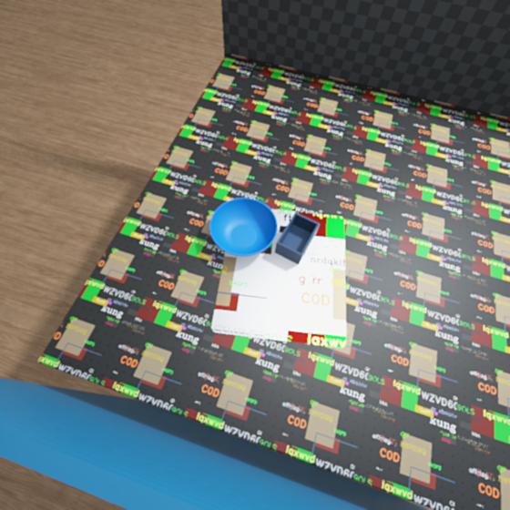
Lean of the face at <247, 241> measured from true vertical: 89°
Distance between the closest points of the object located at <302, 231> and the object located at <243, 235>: 0.3 inches
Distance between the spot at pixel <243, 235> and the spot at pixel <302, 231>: 6.3 inches
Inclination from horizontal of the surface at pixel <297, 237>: 0°
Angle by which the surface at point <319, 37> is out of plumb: 0°
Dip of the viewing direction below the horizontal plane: 63°
